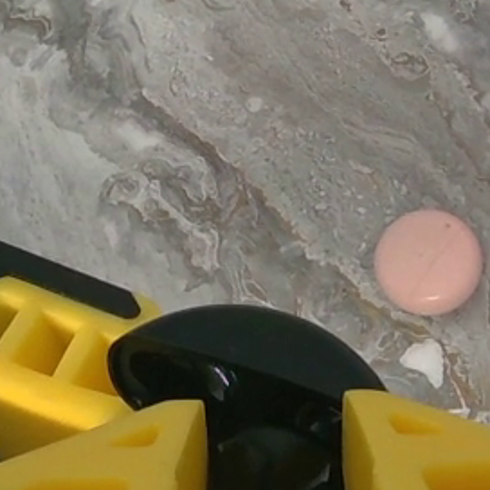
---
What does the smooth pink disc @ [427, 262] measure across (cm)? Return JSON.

{"result_cm": 4.9}

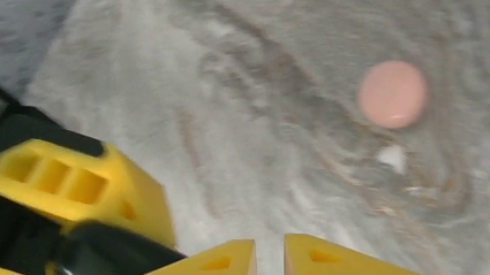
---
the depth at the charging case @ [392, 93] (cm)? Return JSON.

{"result_cm": 31.1}

